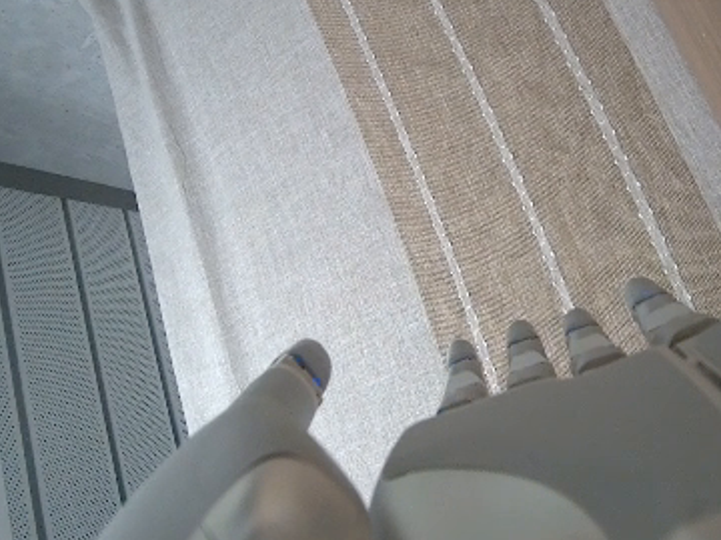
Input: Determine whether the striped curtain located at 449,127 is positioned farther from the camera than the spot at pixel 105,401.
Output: no
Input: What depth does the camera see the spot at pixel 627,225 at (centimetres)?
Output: The camera is 41.5 centimetres from the spot at pixel 627,225.
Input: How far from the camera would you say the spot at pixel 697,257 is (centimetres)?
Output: Looks like 38.0 centimetres.
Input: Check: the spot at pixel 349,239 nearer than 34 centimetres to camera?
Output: no
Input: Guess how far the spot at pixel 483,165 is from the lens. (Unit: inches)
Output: Depth: 19.7 inches.
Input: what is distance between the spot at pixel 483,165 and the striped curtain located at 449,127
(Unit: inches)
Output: Around 2.5 inches.
